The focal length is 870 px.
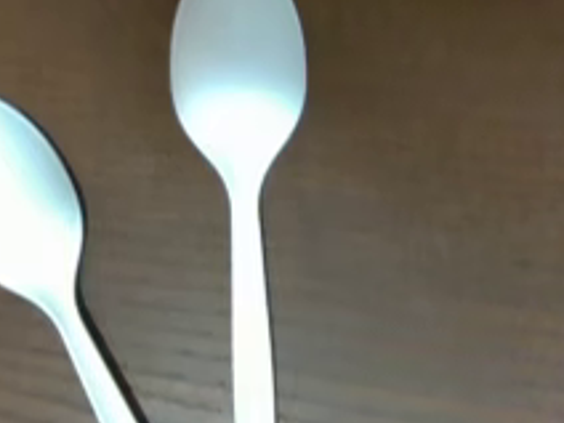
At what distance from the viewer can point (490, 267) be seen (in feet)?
0.81

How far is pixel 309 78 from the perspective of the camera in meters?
0.25

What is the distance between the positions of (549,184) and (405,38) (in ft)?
0.18

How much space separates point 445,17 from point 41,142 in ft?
0.39

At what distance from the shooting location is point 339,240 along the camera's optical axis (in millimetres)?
248

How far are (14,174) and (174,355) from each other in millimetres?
71

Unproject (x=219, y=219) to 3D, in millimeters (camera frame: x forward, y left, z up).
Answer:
(248, 19, -3)

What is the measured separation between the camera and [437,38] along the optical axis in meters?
0.24

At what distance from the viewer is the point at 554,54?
0.24 m

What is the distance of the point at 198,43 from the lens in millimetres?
244

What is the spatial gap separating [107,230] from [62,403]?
54 mm

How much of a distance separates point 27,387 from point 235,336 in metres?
0.07

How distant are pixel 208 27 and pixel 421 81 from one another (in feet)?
0.20

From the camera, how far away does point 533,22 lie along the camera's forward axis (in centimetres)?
24.4

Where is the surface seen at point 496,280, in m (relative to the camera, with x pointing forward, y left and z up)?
(0.247, -0.058, -0.020)

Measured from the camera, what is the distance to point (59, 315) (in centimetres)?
24.9

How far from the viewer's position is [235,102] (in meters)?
0.24

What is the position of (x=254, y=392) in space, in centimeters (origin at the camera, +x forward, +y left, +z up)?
(25.0, 0.9, -5.3)
